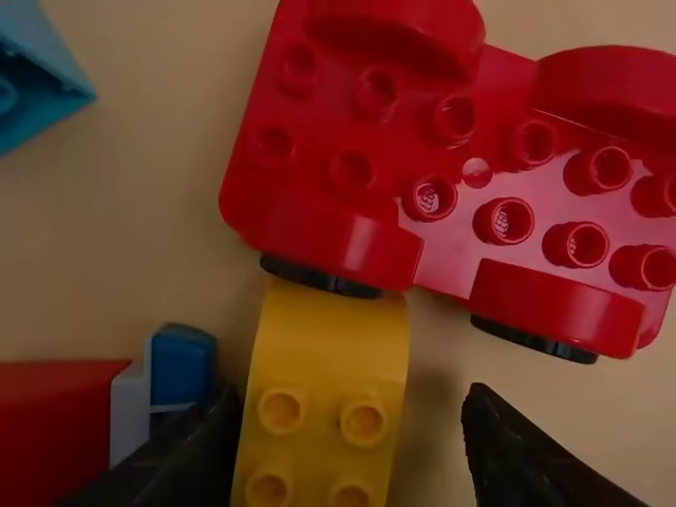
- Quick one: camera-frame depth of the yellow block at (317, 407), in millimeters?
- 79 millimeters.
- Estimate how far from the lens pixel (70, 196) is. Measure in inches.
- 4.0 inches.
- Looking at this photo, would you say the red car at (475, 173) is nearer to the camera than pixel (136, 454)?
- No.
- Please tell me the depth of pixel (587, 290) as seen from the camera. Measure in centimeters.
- 7.6 centimeters.
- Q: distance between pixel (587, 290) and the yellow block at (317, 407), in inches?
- 2.2 inches.
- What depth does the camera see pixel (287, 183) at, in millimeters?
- 80 millimeters.
